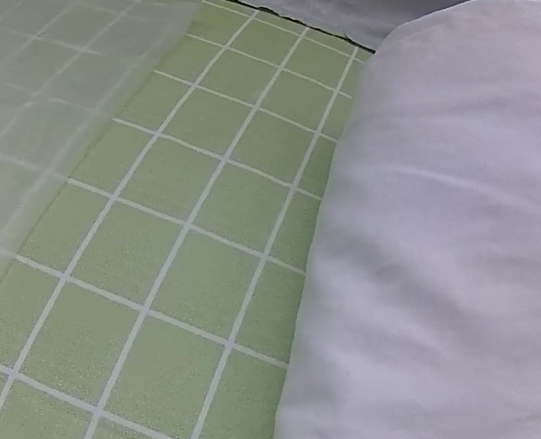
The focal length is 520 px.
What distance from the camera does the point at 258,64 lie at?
1.055 ft

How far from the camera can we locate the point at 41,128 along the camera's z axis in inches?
9.88

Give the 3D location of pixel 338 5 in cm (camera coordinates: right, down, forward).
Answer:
(4.6, -16.4, 36.8)

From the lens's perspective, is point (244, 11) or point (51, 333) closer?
point (51, 333)

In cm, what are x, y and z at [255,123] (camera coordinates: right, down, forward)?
(-0.9, -5.4, 28.8)

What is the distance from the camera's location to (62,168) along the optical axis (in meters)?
0.239

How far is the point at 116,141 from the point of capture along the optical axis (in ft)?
0.842

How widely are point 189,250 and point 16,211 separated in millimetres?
84

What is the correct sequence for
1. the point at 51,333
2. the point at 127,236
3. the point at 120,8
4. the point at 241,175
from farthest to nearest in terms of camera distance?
the point at 120,8 → the point at 241,175 → the point at 127,236 → the point at 51,333

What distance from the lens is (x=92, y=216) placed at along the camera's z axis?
0.747 ft

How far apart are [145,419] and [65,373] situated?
3.7cm

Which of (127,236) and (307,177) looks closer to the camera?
(127,236)

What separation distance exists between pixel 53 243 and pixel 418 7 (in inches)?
11.57

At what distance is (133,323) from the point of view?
8.01 inches

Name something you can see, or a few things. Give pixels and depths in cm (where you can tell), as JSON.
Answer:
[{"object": "green gridded mat", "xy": [154, 276], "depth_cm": 21.9}, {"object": "white garment", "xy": [522, 289]}]

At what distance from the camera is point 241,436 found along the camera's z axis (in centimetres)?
18.7

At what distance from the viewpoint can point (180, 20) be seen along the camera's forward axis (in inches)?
12.78

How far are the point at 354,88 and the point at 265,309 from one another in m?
0.177
